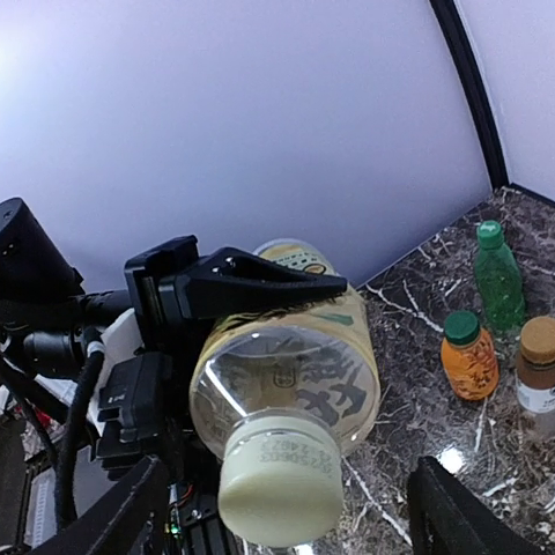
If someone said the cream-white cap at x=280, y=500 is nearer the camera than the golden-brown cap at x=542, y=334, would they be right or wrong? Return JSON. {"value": "right"}
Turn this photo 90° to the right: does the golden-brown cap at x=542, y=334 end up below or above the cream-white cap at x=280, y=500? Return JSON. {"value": "below"}
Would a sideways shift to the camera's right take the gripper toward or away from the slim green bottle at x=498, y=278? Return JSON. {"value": "toward"}
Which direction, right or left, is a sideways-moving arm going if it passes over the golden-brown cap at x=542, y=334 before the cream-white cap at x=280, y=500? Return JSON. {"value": "left"}
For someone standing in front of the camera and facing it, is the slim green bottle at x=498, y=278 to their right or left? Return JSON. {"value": "left"}
